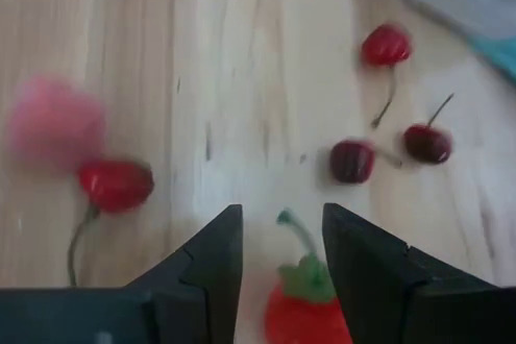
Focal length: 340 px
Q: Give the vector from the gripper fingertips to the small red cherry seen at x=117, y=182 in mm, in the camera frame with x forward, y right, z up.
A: [4, -56, 10]
